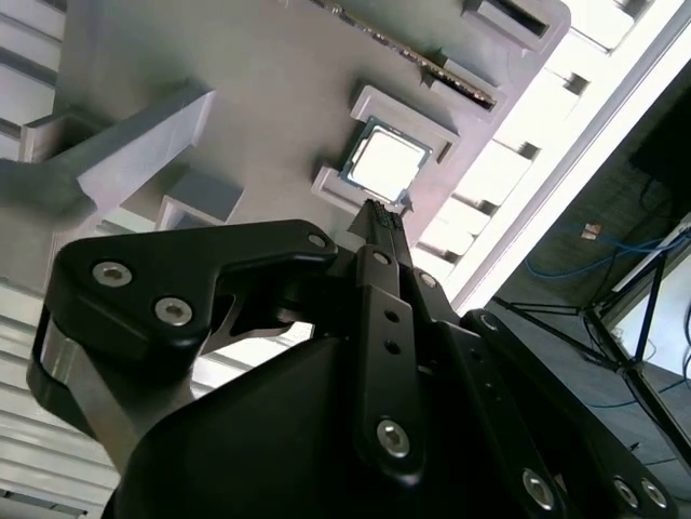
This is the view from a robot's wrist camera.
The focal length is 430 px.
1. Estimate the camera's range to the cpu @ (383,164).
227 mm
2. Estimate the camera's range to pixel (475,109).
201 mm
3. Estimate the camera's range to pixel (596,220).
1190 mm
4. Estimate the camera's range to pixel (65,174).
119 mm
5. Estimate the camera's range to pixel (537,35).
184 mm
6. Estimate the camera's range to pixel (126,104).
228 mm
